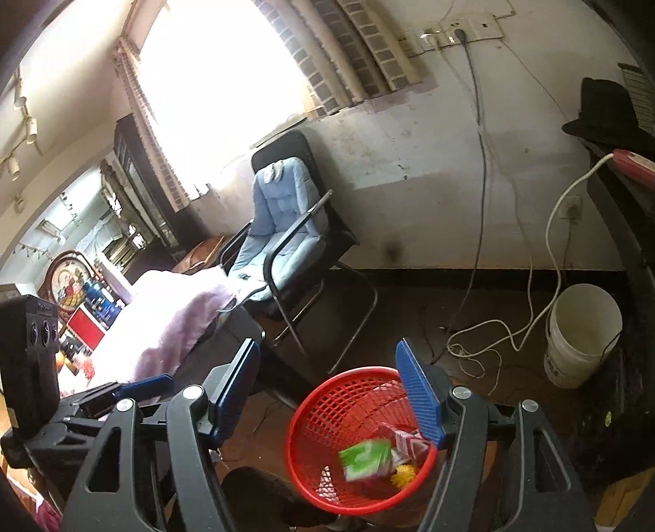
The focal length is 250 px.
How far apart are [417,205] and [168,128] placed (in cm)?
148.7

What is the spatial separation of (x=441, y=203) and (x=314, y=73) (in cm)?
62.4

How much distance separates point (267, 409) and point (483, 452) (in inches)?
48.12

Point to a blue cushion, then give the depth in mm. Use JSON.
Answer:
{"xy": [278, 221], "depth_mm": 1173}

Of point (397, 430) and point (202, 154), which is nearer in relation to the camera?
point (397, 430)

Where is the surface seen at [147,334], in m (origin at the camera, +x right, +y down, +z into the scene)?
(-0.256, 0.078, 0.279)

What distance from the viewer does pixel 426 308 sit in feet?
3.59

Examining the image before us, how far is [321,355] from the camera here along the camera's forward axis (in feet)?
3.84

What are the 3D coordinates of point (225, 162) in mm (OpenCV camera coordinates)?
(-589, -654, 1226)

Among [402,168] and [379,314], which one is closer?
[402,168]

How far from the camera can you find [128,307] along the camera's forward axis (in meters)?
0.63

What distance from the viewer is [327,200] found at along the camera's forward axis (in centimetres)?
91.3

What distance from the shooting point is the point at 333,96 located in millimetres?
533

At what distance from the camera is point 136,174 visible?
1571mm

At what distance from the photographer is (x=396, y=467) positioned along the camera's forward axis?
0.30 meters

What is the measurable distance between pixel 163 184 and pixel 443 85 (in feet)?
5.24

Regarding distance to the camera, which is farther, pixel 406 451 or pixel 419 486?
pixel 406 451

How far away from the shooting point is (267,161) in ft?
3.37

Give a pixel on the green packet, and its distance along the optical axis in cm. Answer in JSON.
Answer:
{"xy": [364, 456], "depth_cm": 31.2}
